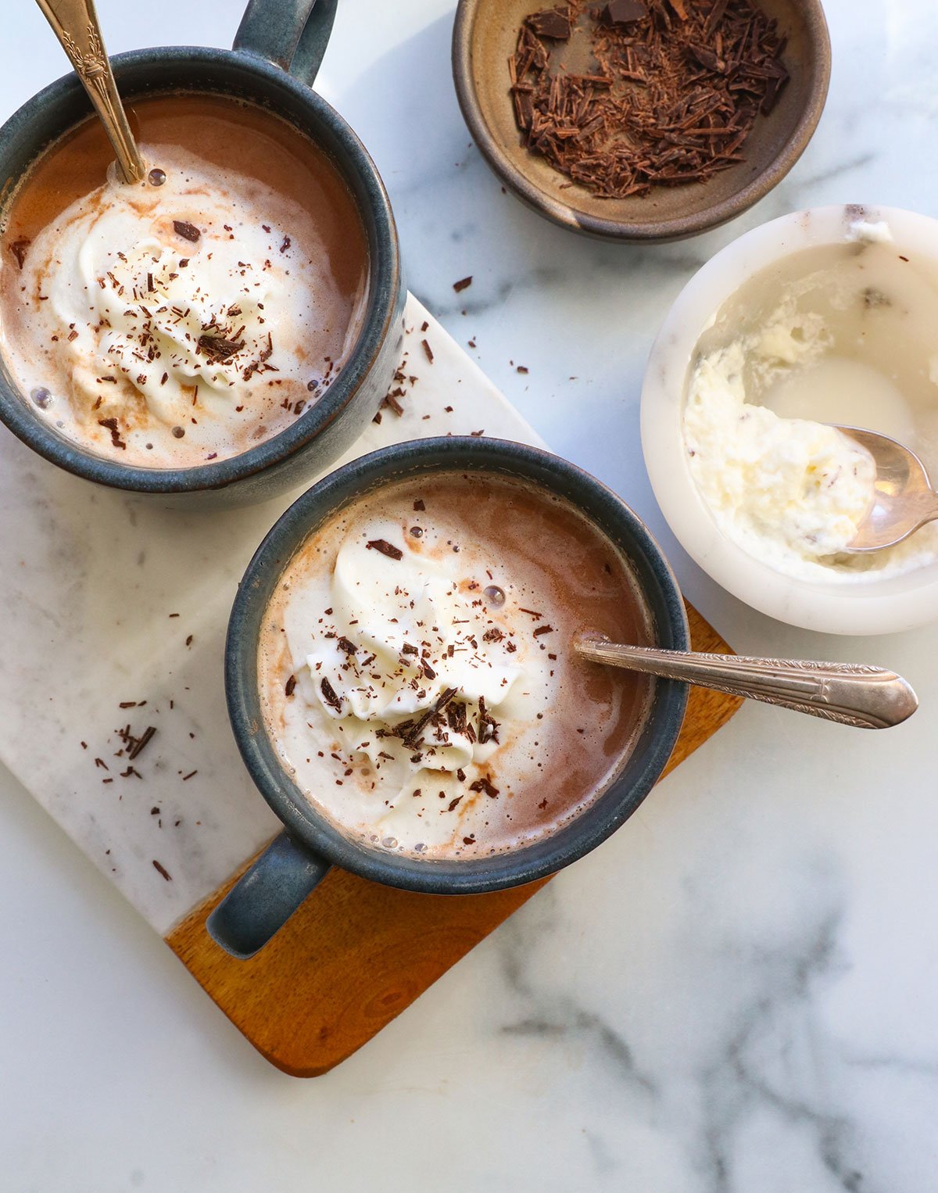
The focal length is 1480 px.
I'm curious how wide the hot chocolate at pixel (451, 667) is.
(A) 89 mm
(B) 56 mm
(A) 89 mm
I'd like the distance from the camera to the hot chocolate at pixel (451, 667).
(A) 172 mm
(B) 334 mm
(B) 334 mm
Let me know whether the cream swirl at pixel (183, 314) exceeds 50 mm in width.
(A) Yes
(B) No
(A) Yes
Quick one: depth of the silver spoon at pixel (772, 682)?
(A) 501 mm
(B) 186 mm
(C) 305 mm
(C) 305 mm
